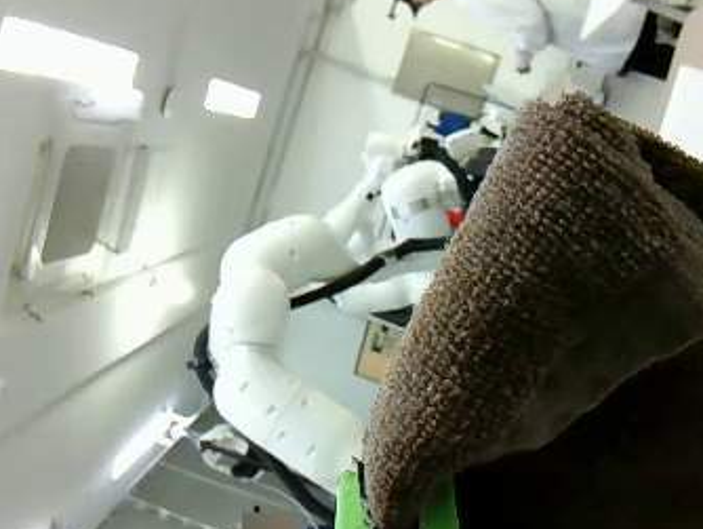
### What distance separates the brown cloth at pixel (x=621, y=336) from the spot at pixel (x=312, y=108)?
606.0 cm

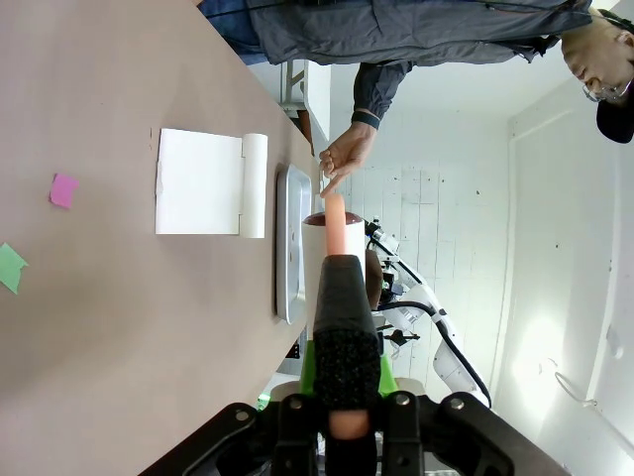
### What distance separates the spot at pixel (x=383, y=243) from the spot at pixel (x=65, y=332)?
218.1 cm

